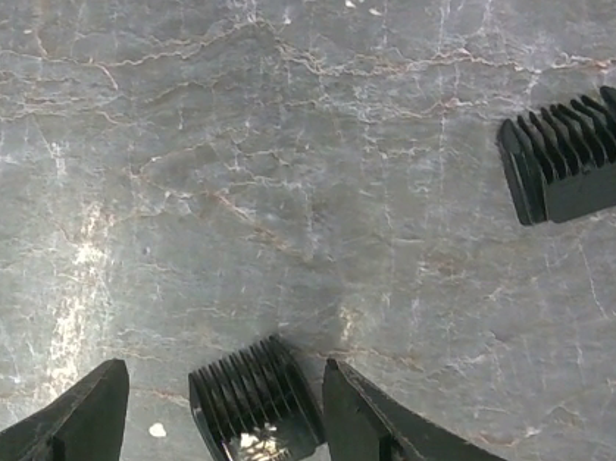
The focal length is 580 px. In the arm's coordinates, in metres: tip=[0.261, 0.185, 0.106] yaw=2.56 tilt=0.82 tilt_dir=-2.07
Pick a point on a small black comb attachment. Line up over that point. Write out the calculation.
Small black comb attachment: at (255, 408)
Spot straight below the gripper: (248, 333)
Offset right in the image: about 0.002 m
Offset up in the image: about -0.031 m
Image right, in the arm's axes = (cos(yaw), sin(yaw)) = (cos(2.56), sin(2.56)) = (-0.836, 0.549)
Image up, in the arm's axes = (-sin(yaw), cos(yaw)) = (-0.549, -0.836)
Move = offset right * image right + offset up * image up = 0.002 * (-0.836, 0.549) + (-0.031) * (-0.549, -0.836) = (0.015, 0.027) m
Target = tip + move = (0.261, 0.185) + (0.015, 0.027) = (0.276, 0.212) m
Distance to move = sqrt(0.015^2 + 0.027^2) = 0.031 m
Lined up before moving (within 0.02 m)? 0.031 >= 0.02, so no
